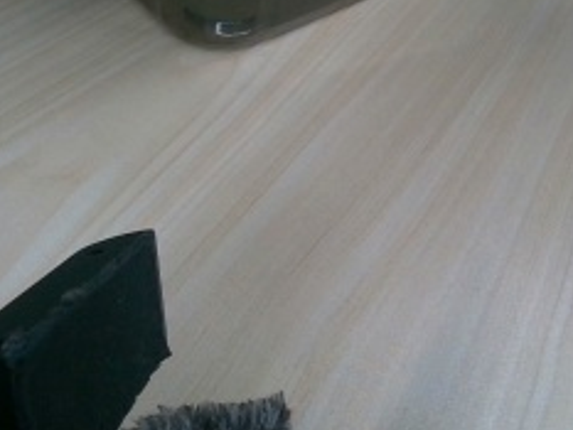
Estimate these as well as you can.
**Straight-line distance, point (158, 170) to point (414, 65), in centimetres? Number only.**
12.2

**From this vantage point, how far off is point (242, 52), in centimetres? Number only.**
22.4

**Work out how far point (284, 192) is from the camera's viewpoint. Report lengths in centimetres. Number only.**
18.5

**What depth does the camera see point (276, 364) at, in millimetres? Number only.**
150

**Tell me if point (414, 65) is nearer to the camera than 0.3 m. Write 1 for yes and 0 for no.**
1

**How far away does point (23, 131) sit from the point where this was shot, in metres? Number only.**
0.189

